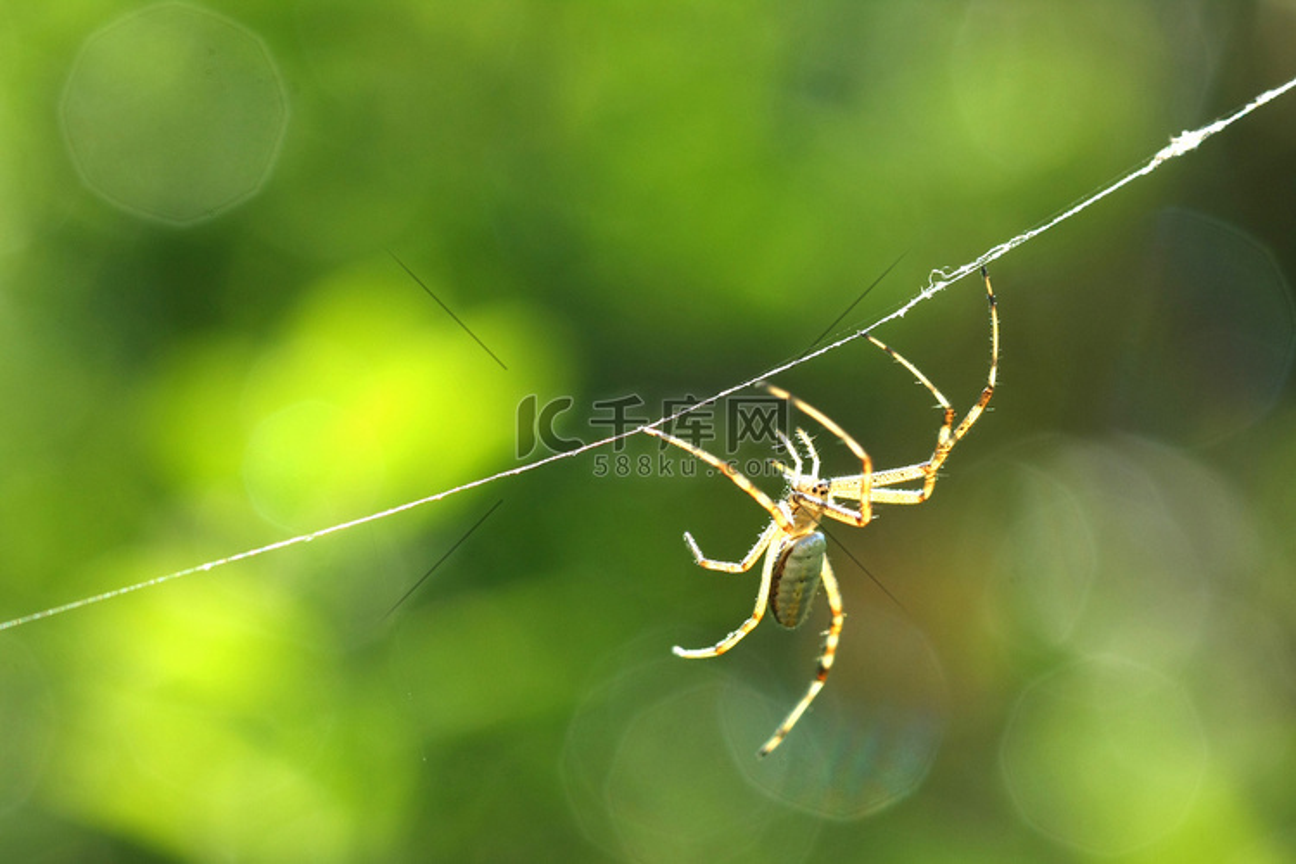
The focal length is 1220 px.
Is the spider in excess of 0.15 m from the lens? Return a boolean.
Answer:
False
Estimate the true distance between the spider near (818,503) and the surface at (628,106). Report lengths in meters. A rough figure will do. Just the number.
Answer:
0.03
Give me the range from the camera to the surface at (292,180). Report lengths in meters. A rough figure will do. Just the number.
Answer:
0.09
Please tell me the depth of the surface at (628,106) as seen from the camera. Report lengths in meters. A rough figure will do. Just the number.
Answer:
0.09
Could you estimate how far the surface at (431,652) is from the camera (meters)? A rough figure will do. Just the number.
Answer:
0.08
